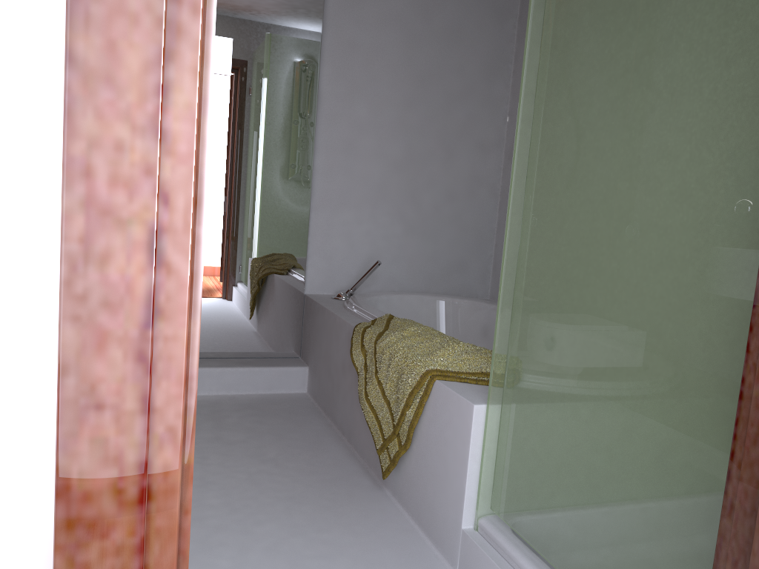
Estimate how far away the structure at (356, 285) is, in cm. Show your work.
Edge pixels: (337, 299), (381, 263)
Physical size ≈ 27.8 cm
Size in pixels = √((381 − 337)² + (299 − 263)²) = 57 px
Focal length ≈ 660 px
Distance = focal length × physical size ÷ size in pixels = 660 × 27.8 ÷ 57 = 321.9 cm
